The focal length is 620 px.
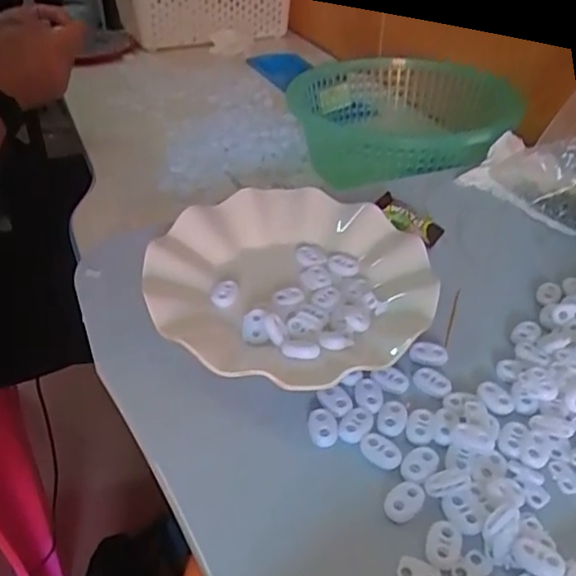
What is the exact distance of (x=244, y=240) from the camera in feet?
1.40

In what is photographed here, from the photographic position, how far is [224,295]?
387mm

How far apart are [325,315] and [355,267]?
0.172ft

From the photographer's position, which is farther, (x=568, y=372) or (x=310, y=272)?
(x=310, y=272)

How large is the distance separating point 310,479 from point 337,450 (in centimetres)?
2.0

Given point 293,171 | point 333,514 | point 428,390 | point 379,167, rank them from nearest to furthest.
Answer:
point 333,514 < point 428,390 < point 379,167 < point 293,171

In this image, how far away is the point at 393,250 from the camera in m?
0.41

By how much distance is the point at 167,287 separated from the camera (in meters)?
0.38

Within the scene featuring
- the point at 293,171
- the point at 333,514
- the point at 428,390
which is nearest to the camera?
the point at 333,514

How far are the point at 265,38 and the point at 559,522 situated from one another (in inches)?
31.78

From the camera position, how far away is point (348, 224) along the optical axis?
1.444 feet

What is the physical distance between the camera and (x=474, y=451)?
309 mm

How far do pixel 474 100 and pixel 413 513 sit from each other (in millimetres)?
515

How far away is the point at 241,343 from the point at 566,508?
0.19m

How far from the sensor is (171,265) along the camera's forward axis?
0.40 metres

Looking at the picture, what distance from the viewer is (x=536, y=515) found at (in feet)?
0.95

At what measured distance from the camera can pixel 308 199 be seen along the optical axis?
44.3cm

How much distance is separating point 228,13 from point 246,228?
0.56 metres

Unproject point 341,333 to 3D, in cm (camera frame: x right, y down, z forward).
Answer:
(3.1, 2.7, 36.3)

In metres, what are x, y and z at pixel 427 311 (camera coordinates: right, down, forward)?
(0.083, 0.014, 0.366)

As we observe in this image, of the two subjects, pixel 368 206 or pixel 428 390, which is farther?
pixel 368 206

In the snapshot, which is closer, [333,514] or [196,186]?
[333,514]

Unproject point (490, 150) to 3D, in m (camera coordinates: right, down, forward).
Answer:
(0.175, -0.119, 0.533)
